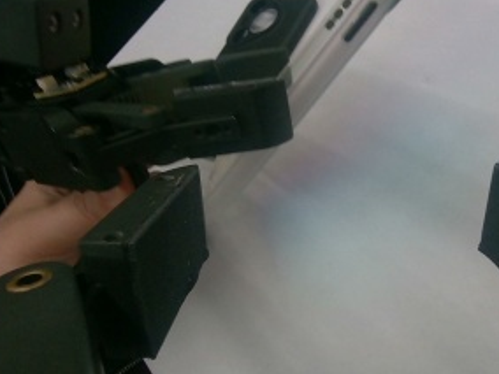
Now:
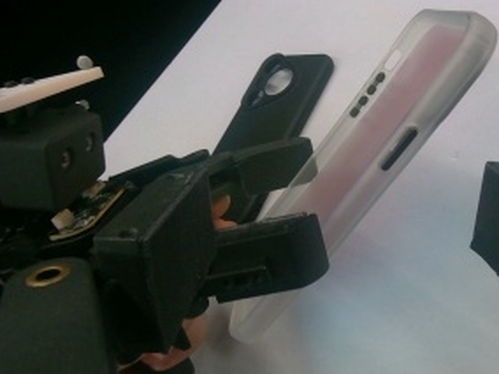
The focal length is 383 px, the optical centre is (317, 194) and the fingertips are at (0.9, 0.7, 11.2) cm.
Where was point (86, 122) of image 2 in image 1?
out of view
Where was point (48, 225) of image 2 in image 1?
[32, 86]
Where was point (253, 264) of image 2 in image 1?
[224, 115]
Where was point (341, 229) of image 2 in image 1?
[306, 100]
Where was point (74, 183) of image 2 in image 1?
[60, 52]
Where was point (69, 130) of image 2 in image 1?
out of view
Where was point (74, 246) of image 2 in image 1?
[58, 106]
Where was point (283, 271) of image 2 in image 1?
[251, 127]
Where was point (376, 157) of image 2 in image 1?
[340, 30]
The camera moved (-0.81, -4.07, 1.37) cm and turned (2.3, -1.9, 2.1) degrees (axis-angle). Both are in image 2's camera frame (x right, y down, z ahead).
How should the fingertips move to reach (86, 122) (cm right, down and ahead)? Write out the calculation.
Same point in image 1: out of view, so can't triangulate
Depth by eye ≈ 15.8 cm
Right of the camera = (x - centre x) · depth / focal length = (86 - 317) · 15.8 / 383 = -9.5 cm
Down from the camera = (y - centre y) · depth / focal length = (122 - 194) · 15.8 / 383 = -3.0 cm
From the fingertips = (right, down, depth) - fingertips = (-9.5, -3.0, 15.8) - (0.9, 0.7, 11.2) = (-10.4, -3.7, 4.6) cm
Between the fingers? no
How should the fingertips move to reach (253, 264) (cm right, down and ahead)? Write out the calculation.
Same point in image 1: (224, 115)
Lens distortion: small
Without the rotation = (224, 115) rotated by (-2.3, 1.9, -2.1) degrees = (235, 135)
Parallax in y = 135 - 264 = -129 px
Pixels from centre = 135 - 194 = -59 px
Depth = (focal length · move down - pixels from centre · move ahead) / parallax = (383 · (-4.07) - (-59) · 1.37) / (-129) = (-1558.81 - (-80.83)) / (-129) = -1477.98 / (-129) = 11.5 cm
Right of the camera = (x - centre x) · depth / focal length = (253 - 317) · 11.5 / 383 = -1.9 cm
Down from the camera = (y - centre y) · depth / focal length = (264 - 194) · 11.5 / 383 = 2.1 cm
From the fingertips = (right, down, depth) - fingertips = (-1.9, 2.1, 11.5) - (0.9, 0.7, 11.2) = (-2.8, 1.4, 0.3) cm
Between the fingers? maybe
